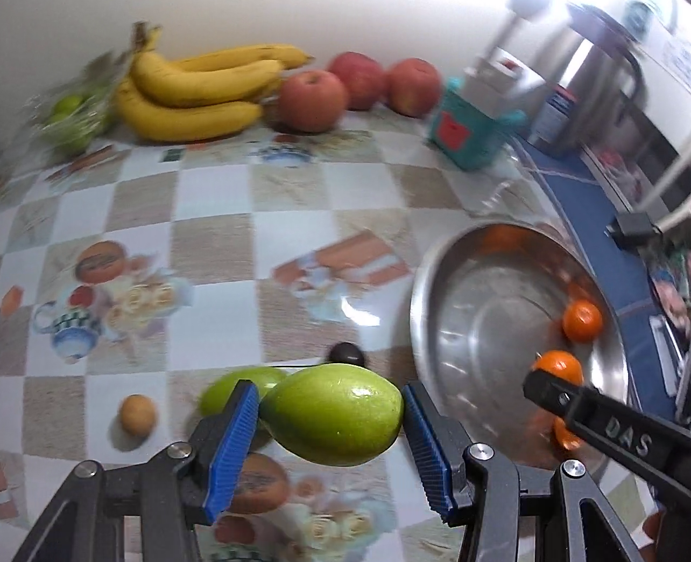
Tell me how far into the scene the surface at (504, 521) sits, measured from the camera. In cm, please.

roughly 4.9 centimeters

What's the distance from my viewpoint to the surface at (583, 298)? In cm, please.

roughly 26.8 centimeters

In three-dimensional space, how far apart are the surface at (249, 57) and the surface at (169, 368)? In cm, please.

roughly 31.7 centimeters

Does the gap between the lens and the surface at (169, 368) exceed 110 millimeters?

yes

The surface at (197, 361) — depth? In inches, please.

roughly 7.7 inches

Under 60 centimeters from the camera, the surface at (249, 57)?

yes

